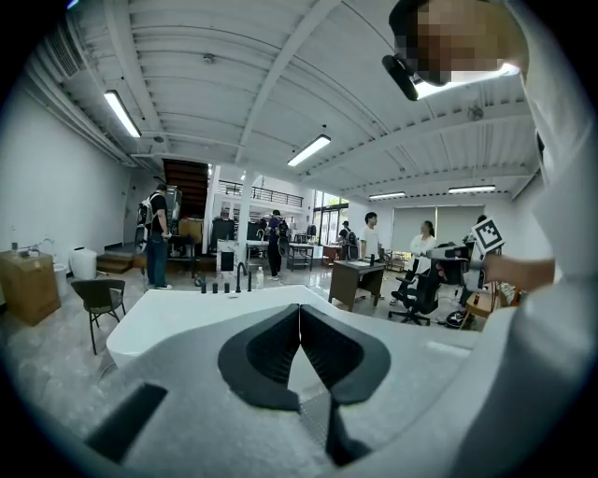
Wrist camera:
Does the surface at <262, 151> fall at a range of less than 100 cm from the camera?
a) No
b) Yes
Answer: a
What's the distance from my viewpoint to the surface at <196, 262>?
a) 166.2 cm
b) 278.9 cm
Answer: b
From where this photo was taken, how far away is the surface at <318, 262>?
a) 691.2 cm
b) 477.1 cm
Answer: b
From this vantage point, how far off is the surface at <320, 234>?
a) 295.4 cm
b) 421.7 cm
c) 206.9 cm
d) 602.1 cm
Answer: d
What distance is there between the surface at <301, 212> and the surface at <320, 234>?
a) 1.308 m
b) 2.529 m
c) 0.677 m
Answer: a
